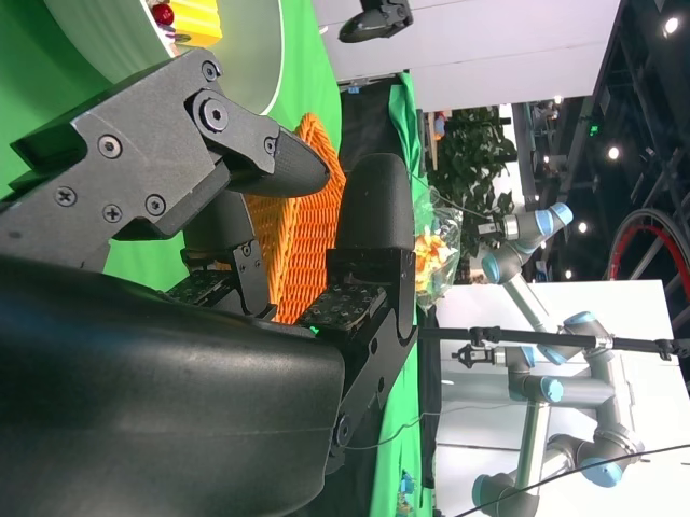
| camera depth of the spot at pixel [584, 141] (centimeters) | 515 |
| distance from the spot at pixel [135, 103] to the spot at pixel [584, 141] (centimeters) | 603 |
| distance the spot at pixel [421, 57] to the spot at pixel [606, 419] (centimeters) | 214 |
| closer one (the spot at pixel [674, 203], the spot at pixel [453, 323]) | spot at pixel [453, 323] |
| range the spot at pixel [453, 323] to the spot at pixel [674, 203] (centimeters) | 365 |
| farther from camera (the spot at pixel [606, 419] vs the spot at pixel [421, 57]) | spot at pixel [421, 57] |
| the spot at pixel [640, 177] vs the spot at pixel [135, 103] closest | spot at pixel [135, 103] |
